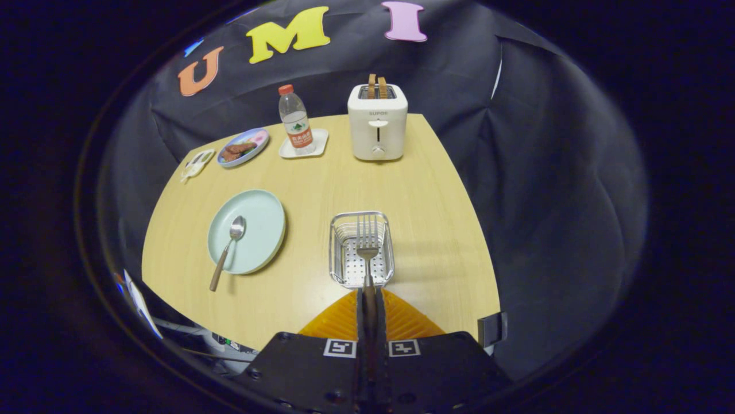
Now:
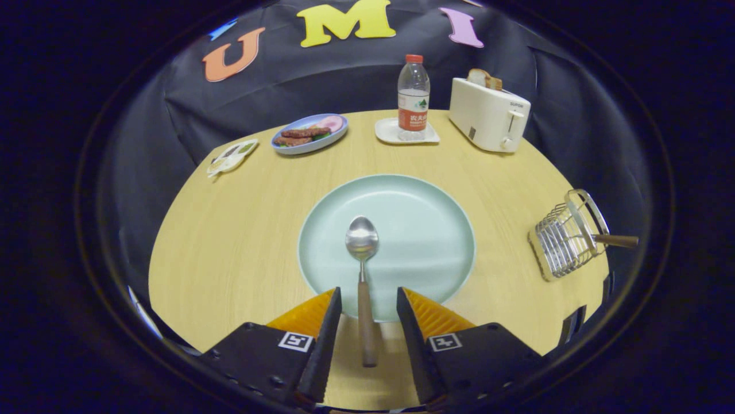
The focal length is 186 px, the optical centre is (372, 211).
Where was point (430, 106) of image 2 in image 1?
hidden
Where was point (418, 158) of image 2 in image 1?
[296, 171]
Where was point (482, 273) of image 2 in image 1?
[288, 262]
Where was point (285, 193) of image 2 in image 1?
[217, 197]
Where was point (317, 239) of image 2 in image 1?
[220, 228]
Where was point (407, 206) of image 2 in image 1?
[264, 211]
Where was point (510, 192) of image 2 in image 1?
[356, 201]
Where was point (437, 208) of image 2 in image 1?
[278, 213]
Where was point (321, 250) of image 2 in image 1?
[221, 234]
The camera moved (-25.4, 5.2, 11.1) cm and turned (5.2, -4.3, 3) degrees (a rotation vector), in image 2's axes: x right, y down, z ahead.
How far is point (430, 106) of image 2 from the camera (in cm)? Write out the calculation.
In image 1: hidden, so can't triangulate
Estimated depth ≈ 60.8 cm
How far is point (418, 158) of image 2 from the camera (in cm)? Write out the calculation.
In image 1: (296, 171)
Lens distortion: too large to triangulate
Estimated depth ≈ 34.2 cm
